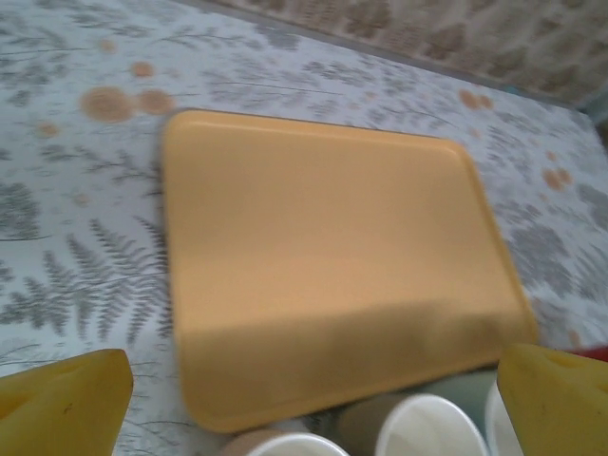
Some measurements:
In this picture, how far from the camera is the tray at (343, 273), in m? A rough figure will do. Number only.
0.35
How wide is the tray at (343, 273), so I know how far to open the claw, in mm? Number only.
273
